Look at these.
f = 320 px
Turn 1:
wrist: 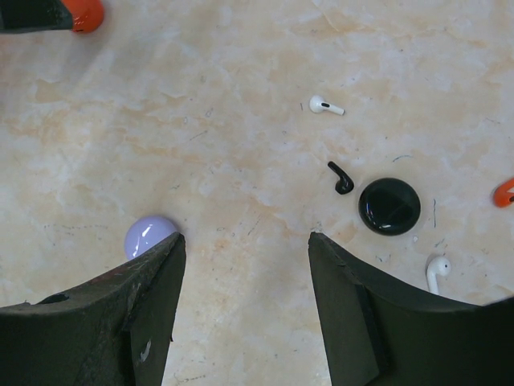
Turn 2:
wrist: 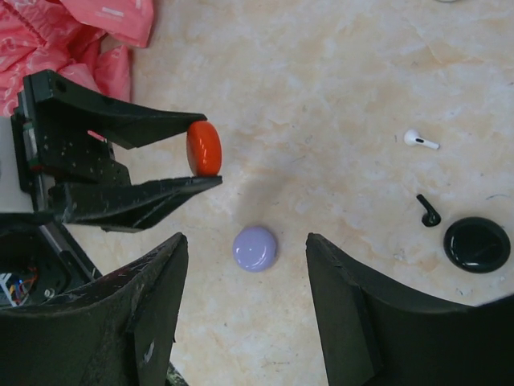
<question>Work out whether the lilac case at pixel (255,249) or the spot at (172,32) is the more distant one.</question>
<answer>the spot at (172,32)</answer>
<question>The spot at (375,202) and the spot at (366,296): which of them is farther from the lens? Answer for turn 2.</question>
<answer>the spot at (375,202)</answer>
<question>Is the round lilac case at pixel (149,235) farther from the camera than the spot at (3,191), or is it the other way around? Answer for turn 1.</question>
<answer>the spot at (3,191)</answer>
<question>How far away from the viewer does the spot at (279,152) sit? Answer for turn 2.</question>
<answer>approximately 36.7 cm</answer>
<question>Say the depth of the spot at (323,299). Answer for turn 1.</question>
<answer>approximately 12.0 cm</answer>
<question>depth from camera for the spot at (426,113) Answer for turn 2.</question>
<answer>approximately 31.5 cm</answer>
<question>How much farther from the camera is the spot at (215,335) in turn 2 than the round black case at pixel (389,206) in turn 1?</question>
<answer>10.4 cm</answer>
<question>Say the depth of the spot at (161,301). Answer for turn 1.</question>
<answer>approximately 10.7 cm</answer>
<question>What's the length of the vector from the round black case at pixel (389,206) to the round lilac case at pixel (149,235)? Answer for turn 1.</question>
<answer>approximately 20.7 cm</answer>
